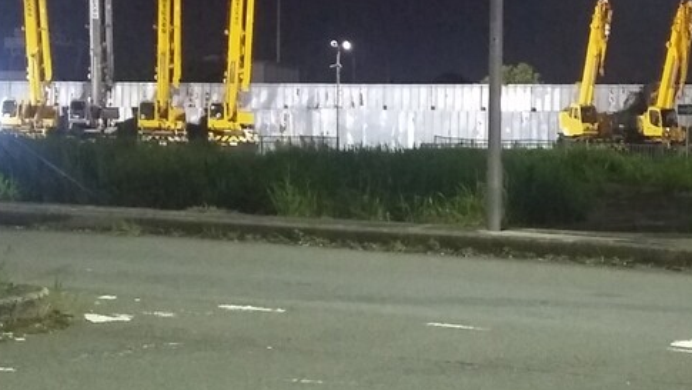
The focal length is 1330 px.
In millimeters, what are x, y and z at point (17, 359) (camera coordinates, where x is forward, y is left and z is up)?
(9936, 2351, -1179)

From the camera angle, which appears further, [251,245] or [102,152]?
[102,152]

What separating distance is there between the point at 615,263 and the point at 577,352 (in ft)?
20.9

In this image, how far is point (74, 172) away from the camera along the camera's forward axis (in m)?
24.5

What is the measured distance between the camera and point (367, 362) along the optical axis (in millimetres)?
9803

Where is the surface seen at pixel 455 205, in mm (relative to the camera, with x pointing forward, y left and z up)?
(20543, -1699, -155)

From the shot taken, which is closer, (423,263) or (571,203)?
(423,263)

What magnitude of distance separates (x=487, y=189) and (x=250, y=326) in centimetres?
729

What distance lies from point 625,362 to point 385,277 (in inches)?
218

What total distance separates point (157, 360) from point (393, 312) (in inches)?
121

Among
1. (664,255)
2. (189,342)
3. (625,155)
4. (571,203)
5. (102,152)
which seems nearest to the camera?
(189,342)

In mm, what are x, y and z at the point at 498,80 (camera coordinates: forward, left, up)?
(17765, -2049, 1531)

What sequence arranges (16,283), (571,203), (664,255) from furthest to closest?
(571,203)
(664,255)
(16,283)

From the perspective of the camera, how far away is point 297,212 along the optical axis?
21.4 metres

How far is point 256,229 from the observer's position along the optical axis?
1926 cm

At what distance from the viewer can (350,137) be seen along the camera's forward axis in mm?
54862

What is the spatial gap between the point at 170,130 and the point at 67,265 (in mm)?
30828

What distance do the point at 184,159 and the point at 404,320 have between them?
41.6 feet

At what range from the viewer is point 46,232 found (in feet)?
66.0

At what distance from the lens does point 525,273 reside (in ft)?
50.9

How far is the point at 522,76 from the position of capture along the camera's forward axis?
72.2 m

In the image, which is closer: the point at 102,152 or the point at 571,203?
the point at 571,203

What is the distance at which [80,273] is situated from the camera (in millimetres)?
15225
